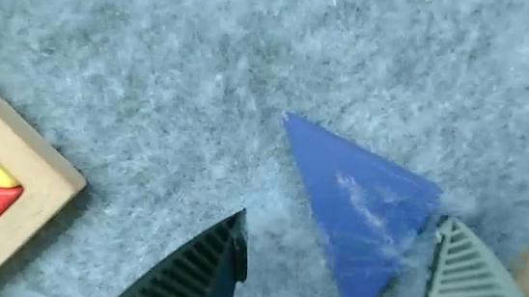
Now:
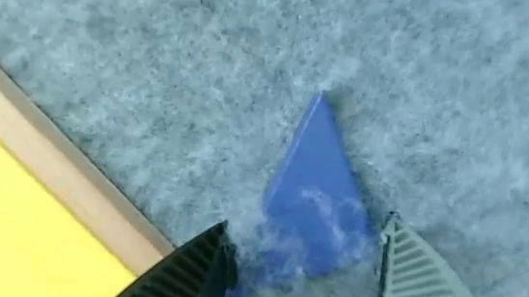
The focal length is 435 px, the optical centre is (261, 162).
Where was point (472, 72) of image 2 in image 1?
out of view
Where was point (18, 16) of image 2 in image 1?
out of view
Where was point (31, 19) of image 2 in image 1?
out of view
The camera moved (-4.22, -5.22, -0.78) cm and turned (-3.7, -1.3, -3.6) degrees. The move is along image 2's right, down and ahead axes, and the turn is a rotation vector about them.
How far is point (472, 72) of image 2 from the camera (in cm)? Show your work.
Same point in image 1: out of view, so can't triangulate
Depth ~ 11.1 cm
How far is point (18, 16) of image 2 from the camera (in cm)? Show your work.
Same point in image 1: out of view, so can't triangulate
Depth ~ 11.1 cm
